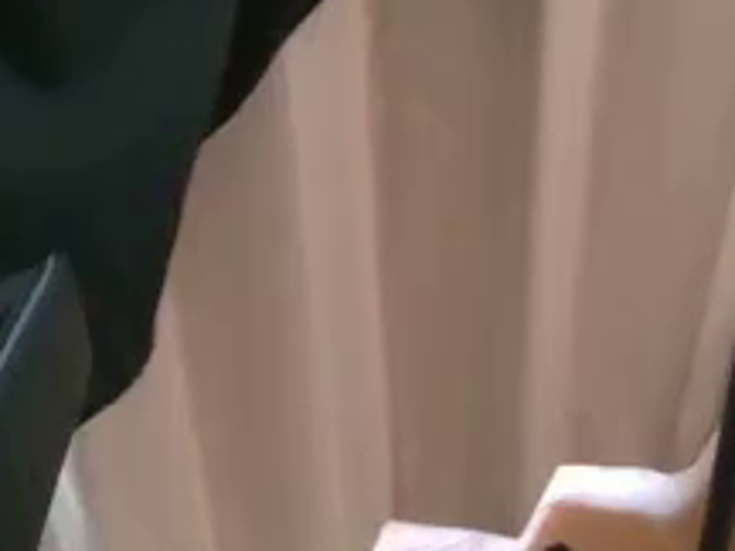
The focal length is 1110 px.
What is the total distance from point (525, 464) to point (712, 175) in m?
0.321

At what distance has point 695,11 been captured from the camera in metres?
0.923

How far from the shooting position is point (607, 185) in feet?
3.311

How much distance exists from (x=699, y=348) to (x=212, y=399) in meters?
0.485

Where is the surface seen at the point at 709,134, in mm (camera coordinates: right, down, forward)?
(302, -124, 973)

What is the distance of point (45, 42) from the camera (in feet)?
1.242

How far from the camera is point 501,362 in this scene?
993mm

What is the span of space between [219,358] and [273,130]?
0.205 m

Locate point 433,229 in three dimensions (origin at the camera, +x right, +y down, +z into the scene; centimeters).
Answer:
(5.7, -3.8, 93.4)

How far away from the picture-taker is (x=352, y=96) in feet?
2.891

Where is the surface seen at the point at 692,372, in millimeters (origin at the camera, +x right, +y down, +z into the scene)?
(326, 97, 1094)

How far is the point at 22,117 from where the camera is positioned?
1.238ft

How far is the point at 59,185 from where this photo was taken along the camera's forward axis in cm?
39.0

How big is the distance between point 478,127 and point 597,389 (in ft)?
1.194

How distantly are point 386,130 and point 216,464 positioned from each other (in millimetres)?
314

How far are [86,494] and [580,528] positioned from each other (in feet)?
1.770

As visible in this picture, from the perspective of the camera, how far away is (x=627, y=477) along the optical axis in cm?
119.0

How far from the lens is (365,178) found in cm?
92.0
